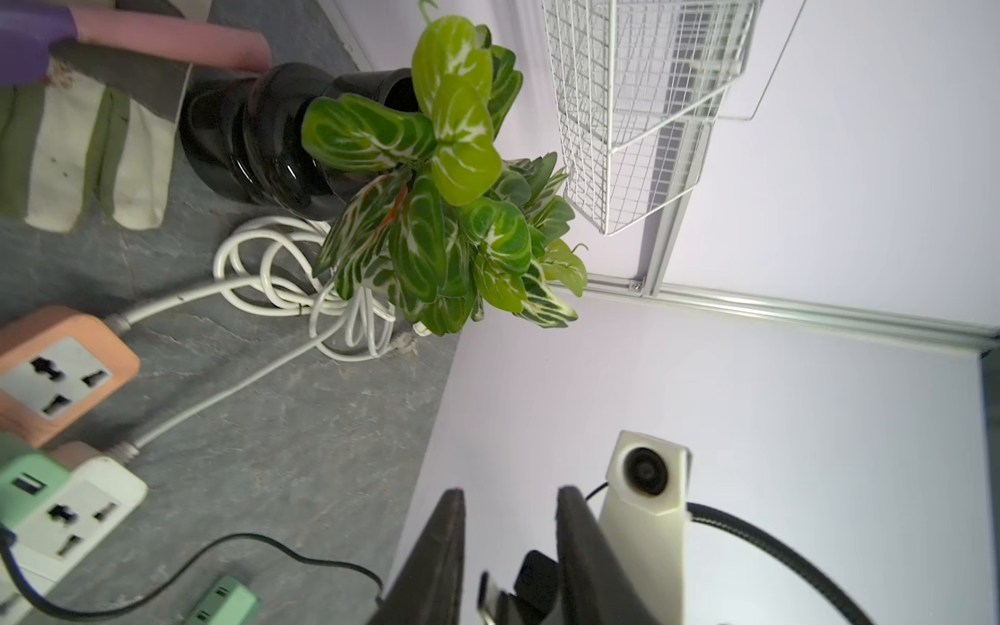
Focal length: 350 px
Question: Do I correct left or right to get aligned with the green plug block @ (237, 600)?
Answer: Pretty sure it's left.

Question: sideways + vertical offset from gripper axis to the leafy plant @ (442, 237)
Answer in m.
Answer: Go 0.023 meters to the left and 0.050 meters up.

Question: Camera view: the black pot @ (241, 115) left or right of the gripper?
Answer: left

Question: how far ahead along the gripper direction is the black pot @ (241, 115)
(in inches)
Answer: About 8.5 inches along the axis.

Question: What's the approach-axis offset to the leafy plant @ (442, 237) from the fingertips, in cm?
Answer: Roughly 6.9 centimeters.

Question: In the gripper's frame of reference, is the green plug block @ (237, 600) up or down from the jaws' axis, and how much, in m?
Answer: Go 0.289 meters down.

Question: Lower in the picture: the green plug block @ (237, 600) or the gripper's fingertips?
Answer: The green plug block @ (237, 600) is lower in the picture.

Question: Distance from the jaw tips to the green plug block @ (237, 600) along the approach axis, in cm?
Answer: 11.5 centimeters along the approach axis.

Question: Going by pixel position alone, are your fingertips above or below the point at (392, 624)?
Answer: In the photo, the fingertips are above the point at (392, 624).

